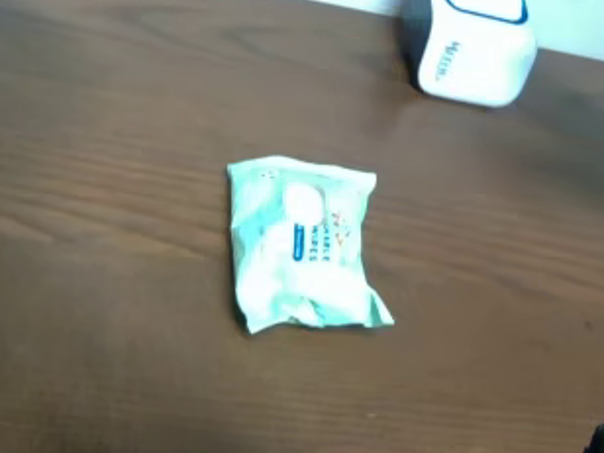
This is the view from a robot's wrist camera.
Q1. Which lies at a shorter distance from the camera: the spot at (297, 448) or the spot at (100, 104)?
A1. the spot at (297, 448)

Q2. Give me the direct distance from the spot at (155, 187) to the spot at (450, 299).
A2. 17.0 cm

Q3. What depth does the camera see the spot at (389, 202) at?
A3. 39.3 cm

Q4. In terms of depth, which comes first from the camera: the spot at (155, 187) or the spot at (134, 316)?
A4. the spot at (134, 316)

Q5. How far back from the lens is the spot at (450, 299)?
A5. 34.6 cm

Q6. How far into the scene is the spot at (481, 299), counting from the camera?
A6. 35.3 cm

Q7. Judging from the image, how far is the spot at (481, 299) from the spot at (297, 448)?
A7. 14.8 cm

